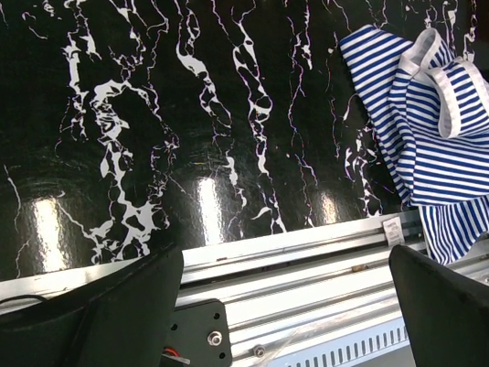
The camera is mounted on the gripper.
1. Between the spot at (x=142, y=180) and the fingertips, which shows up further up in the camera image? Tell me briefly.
The spot at (x=142, y=180) is further up in the camera image.
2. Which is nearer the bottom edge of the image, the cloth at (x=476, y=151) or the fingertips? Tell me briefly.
The fingertips are closer to the bottom edge than the cloth at (x=476, y=151).
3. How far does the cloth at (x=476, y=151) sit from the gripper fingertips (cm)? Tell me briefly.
Roughly 37.6 cm.
